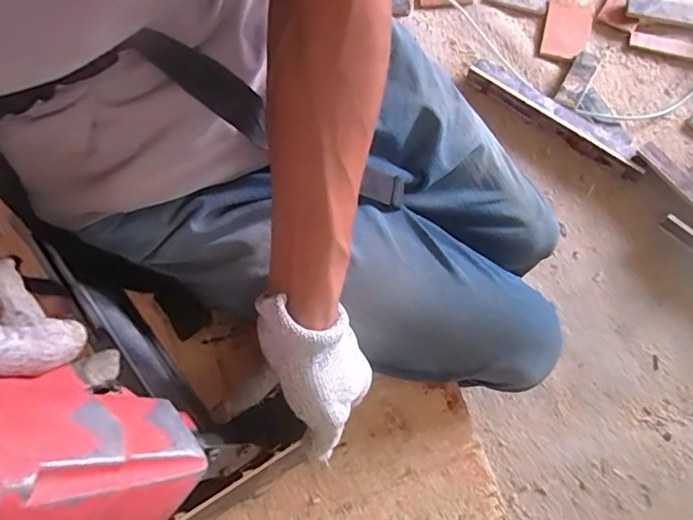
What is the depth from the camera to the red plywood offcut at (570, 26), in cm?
151.4
